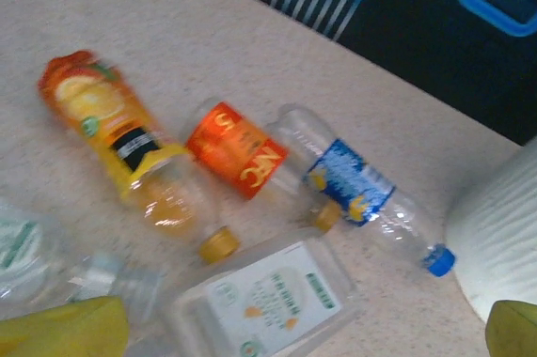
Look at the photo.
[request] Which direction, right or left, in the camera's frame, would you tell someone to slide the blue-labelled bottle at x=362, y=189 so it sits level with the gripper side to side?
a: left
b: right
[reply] a
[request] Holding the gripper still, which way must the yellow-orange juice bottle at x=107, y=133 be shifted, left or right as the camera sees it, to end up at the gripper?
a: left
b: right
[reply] b
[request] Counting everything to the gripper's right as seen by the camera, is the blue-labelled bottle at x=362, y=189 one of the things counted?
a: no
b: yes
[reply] b
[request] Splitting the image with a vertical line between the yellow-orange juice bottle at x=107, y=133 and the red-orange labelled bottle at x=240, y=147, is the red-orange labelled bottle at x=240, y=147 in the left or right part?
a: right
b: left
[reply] a
